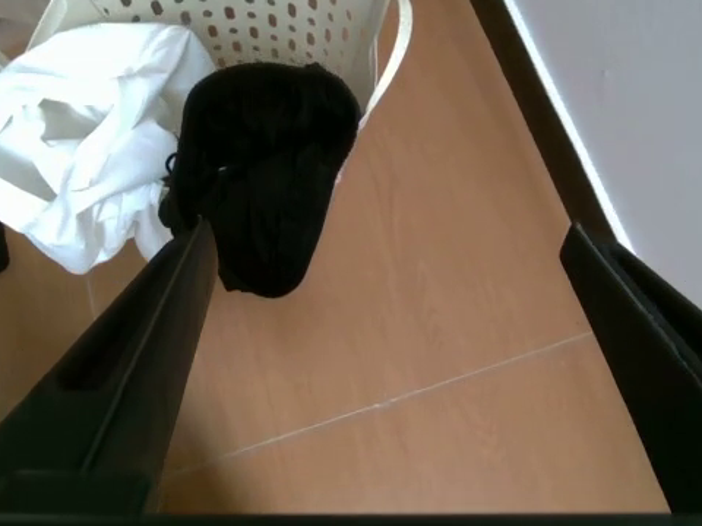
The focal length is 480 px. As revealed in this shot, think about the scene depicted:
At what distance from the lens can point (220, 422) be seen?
721mm

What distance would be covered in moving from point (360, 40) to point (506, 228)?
415 mm

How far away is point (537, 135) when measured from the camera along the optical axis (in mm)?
876

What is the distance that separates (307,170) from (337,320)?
0.38 metres

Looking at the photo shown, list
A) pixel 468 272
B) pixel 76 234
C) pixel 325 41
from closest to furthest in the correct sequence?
pixel 76 234, pixel 325 41, pixel 468 272

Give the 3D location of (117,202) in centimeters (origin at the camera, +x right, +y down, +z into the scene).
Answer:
(-21.7, -5.7, 44.7)

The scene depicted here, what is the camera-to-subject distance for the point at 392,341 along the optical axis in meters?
0.77

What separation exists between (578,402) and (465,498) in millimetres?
239

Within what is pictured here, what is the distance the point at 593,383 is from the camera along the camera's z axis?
30.36 inches

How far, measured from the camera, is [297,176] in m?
0.46

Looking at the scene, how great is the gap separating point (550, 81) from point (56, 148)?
2.453ft

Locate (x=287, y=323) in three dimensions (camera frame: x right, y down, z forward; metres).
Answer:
(-0.101, 0.098, 0.771)

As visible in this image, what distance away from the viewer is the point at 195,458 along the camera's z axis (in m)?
0.70

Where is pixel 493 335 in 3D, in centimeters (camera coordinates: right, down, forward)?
(23.6, 11.9, 78.4)

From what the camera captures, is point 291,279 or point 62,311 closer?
point 291,279

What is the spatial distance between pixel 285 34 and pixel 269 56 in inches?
2.03

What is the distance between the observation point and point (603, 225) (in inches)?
30.80

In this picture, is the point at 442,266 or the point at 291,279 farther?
the point at 442,266

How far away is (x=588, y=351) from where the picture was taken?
0.79 meters

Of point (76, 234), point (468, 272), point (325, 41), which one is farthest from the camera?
point (468, 272)

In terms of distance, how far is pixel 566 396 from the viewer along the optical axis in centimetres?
76.2

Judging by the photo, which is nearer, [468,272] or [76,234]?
[76,234]

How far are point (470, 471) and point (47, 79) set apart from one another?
0.74m
